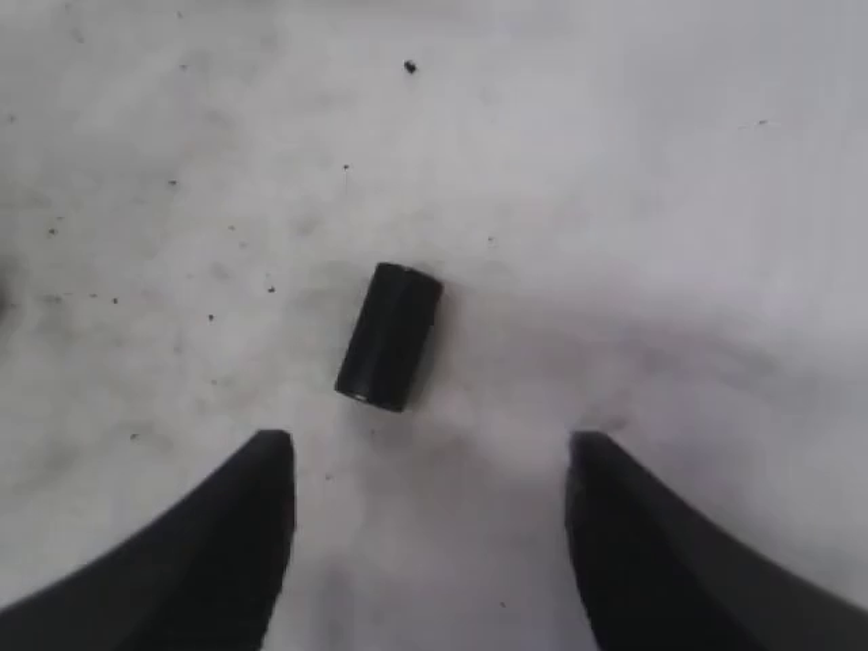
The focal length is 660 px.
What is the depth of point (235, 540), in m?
0.087
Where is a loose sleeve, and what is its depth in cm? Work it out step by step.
Location: (388, 337)
Edges: (368, 403), (413, 269)
Size in pixels = sqrt((413 - 368)**2 + (403 - 269)**2) = 141 px
Real size ~ 3.5 cm
Distance = focal length * real size / size in pixels = 660 * 3.5 / 141 = 16.4 cm
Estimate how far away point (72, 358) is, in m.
0.174
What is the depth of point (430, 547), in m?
0.168
